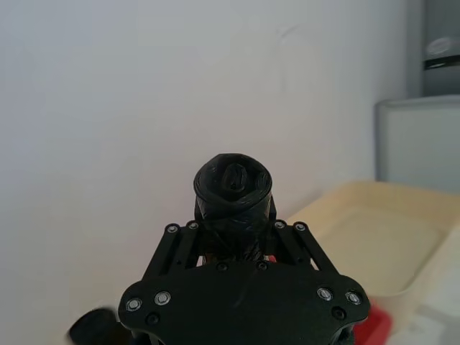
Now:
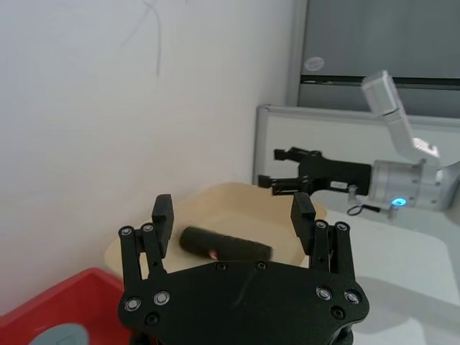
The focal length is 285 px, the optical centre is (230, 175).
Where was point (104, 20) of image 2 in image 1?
[245, 71]
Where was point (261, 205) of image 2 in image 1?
[388, 200]
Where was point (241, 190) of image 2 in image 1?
[365, 188]
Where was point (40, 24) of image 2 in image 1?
[210, 88]
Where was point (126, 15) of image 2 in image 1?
[258, 62]
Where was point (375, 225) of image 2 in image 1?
out of view
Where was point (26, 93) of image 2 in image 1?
[205, 134]
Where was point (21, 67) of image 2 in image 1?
[202, 118]
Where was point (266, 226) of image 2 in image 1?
[394, 219]
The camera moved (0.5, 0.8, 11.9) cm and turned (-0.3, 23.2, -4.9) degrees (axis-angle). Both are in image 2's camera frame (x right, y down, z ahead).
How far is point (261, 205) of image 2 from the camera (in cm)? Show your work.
Match in image 1: (388, 200)
Lens distortion: small
Without the rotation = (388, 200) rotated by (0.3, -23.2, 4.9) degrees = (257, 203)
Disparity in x = 257 - 261 = -4 px, too small to triangulate
Depth ~ 61.2 cm
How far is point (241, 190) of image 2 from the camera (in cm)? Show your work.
Match in image 1: (365, 188)
Lens distortion: small
Without the rotation = (365, 188) rotated by (0.3, -23.2, 4.9) degrees = (239, 191)
Disparity in x = 239 - 241 = -2 px, too small to triangulate
Depth ~ 63.3 cm
